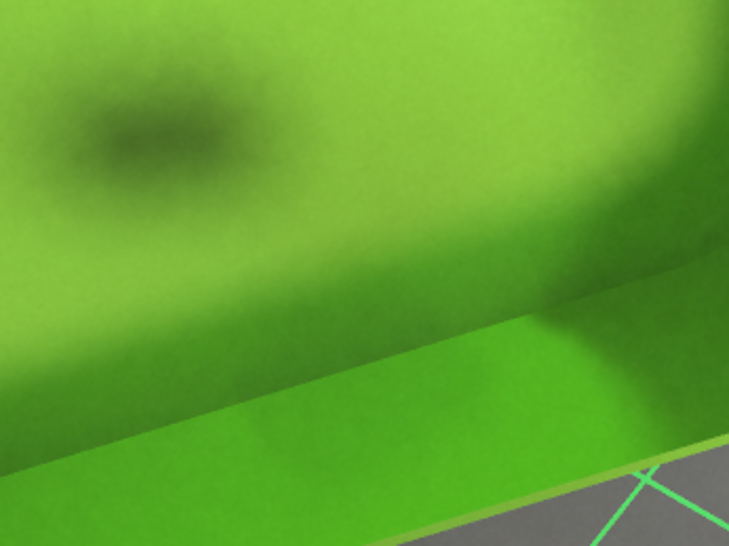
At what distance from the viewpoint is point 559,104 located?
0.286 meters

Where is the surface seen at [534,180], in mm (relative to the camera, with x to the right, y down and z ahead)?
(41, -22, 291)

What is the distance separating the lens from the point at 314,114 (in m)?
0.277

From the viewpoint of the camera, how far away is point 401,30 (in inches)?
10.78

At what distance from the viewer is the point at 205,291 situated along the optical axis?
286mm

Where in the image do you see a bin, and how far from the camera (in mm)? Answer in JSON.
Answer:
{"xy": [218, 152], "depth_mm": 276}

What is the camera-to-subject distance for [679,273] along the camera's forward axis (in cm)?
30.2

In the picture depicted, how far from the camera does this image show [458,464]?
0.803ft

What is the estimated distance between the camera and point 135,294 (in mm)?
283

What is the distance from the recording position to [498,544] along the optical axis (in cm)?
32.7
